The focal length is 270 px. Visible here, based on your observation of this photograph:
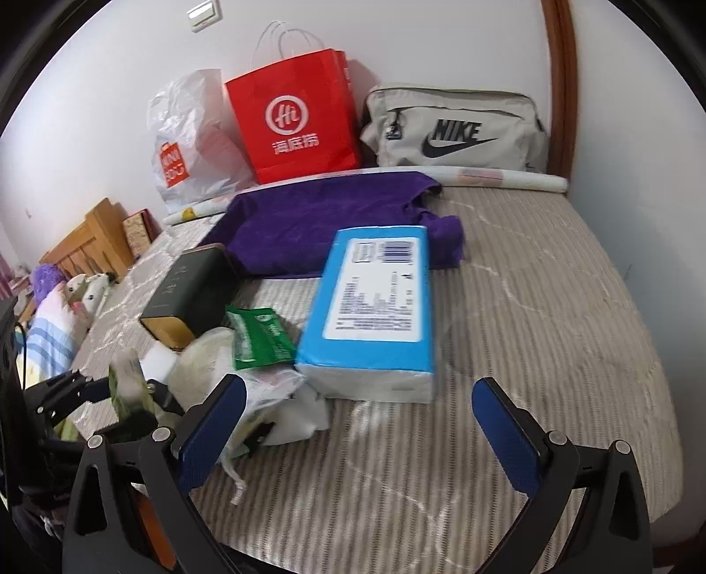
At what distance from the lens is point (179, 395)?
0.550 feet

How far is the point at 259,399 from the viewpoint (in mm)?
160

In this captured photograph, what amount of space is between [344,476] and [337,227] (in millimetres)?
313

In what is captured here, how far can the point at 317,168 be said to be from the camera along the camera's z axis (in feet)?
1.67

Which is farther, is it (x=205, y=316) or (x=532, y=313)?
(x=205, y=316)

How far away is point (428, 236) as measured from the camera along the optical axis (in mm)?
266

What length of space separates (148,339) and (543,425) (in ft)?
1.51

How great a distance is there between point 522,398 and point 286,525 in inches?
8.21

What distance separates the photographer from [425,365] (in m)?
0.16

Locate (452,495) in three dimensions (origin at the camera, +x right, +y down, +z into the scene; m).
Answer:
(0.065, 0.136, 0.146)

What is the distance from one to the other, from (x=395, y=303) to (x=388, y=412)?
0.278 feet

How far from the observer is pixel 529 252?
0.29 meters

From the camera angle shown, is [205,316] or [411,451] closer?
[411,451]

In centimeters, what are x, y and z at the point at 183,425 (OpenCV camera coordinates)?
(-5.8, 4.1, 6.9)

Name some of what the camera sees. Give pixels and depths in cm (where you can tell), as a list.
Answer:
- light switch [203, 13]
- striped grey-and-white cover [507, 353]: 21.2 cm

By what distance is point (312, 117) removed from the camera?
429mm

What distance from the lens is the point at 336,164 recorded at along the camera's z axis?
1.649 ft

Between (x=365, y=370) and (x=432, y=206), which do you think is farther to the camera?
(x=432, y=206)
